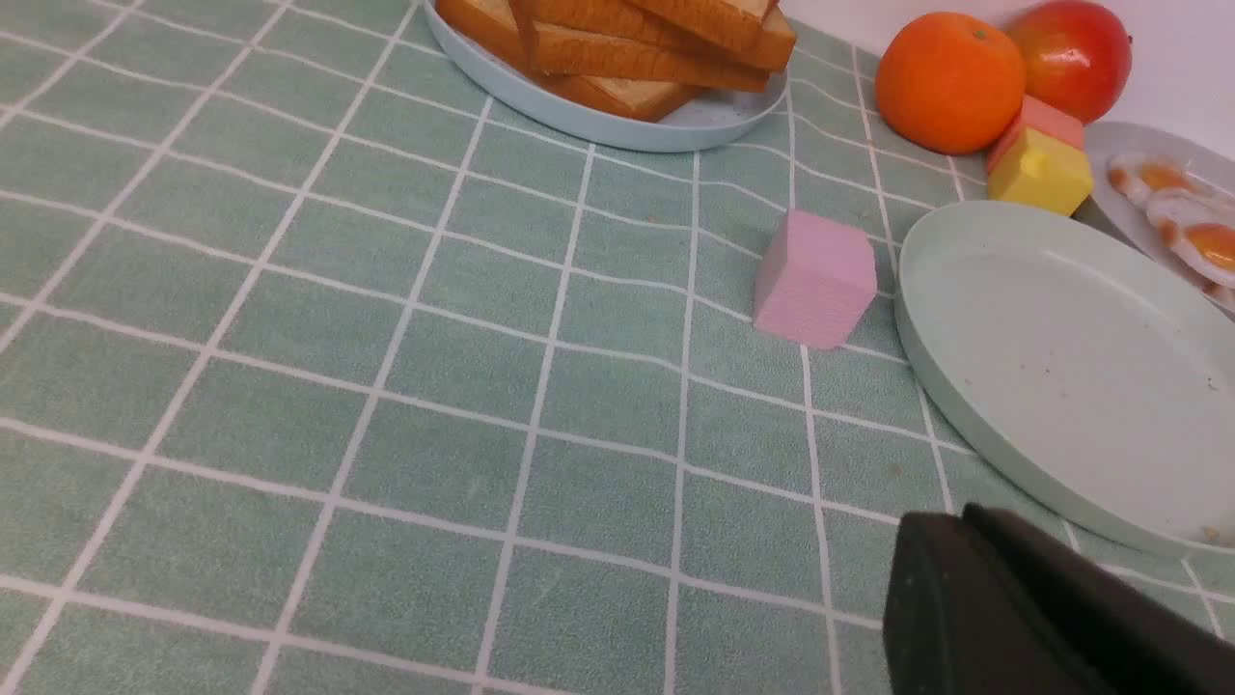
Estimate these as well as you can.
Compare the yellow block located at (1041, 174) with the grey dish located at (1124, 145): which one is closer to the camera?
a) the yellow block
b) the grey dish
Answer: a) the yellow block
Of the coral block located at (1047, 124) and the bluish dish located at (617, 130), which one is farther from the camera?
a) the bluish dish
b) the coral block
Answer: b) the coral block
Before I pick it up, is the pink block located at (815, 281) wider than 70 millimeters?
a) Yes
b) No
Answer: b) No
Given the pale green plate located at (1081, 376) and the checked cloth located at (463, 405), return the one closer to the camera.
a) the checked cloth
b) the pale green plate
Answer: a) the checked cloth
